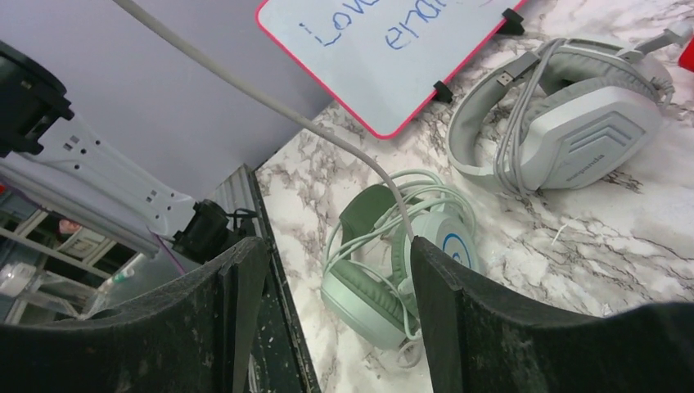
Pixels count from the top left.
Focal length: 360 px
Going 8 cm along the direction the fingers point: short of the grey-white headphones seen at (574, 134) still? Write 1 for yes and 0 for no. 1
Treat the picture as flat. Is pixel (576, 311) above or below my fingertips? below
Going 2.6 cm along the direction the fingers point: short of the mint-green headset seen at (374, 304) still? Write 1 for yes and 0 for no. 1
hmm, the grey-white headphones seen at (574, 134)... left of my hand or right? right
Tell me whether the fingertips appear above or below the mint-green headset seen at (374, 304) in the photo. above
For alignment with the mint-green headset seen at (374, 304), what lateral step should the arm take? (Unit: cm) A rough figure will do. right 3 cm
